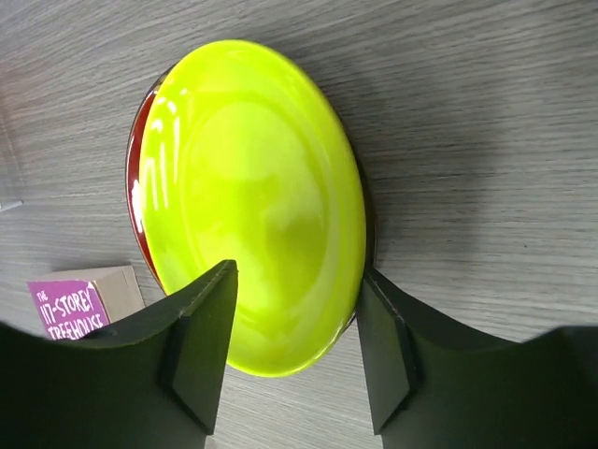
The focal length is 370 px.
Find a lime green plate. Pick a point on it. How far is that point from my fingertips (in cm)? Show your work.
Where the fingertips would meet: pixel (293, 268), depth ≈ 14.9 cm
Lime green plate: pixel (261, 206), depth ≈ 16.2 cm
Ahead = object depth - fingertip depth = 16.2 - 14.9 = 1.3 cm
Right of the fingertips ≈ -1.5 cm
Down from the fingertips ≈ -2.6 cm
Total distance = √(ahead² + right² + down²) = √(1.3² + (-1.5)² + (-2.6)²) = 3.3 cm
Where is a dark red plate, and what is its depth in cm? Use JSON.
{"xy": [138, 220], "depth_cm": 20.7}
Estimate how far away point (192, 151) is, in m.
0.177
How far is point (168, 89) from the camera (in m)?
0.168
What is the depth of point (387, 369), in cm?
9.2
